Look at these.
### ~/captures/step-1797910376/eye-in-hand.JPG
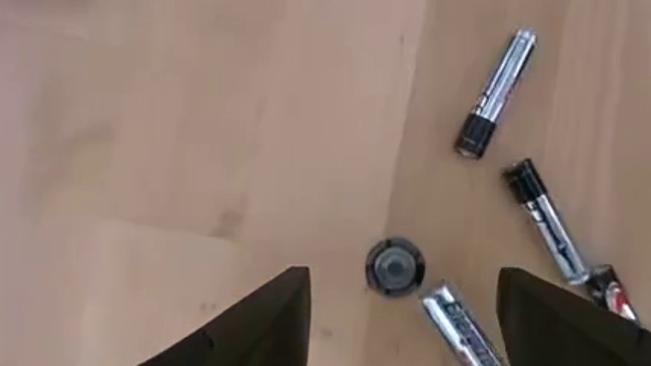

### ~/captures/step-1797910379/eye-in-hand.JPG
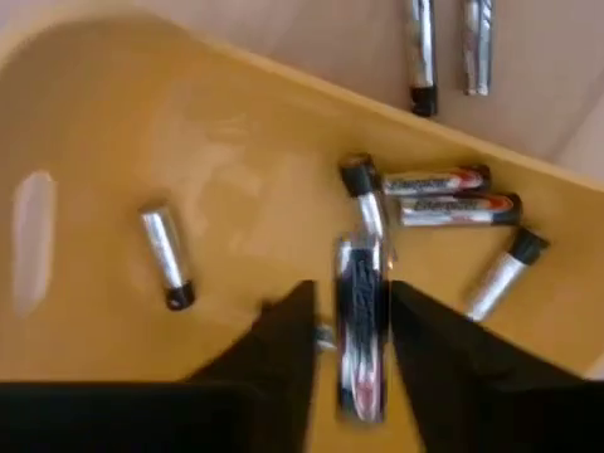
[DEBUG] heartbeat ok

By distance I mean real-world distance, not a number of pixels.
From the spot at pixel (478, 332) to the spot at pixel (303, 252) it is 108 mm.
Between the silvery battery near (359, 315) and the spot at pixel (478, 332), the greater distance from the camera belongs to the silvery battery near (359, 315).
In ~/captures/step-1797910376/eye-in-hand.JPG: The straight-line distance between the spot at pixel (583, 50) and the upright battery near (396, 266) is 91 mm.
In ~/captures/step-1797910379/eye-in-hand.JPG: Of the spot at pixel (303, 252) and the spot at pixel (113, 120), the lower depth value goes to the spot at pixel (113, 120).
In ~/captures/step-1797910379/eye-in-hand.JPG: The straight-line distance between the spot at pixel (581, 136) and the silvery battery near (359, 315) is 122 mm.
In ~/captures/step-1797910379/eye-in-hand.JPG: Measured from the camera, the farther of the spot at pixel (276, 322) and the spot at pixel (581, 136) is the spot at pixel (581, 136).
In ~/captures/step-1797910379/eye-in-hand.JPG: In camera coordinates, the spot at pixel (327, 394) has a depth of 172 mm.
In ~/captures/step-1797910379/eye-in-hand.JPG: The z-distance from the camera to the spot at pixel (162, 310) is 182 mm.
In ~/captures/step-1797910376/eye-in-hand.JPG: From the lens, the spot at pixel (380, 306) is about 149 mm away.
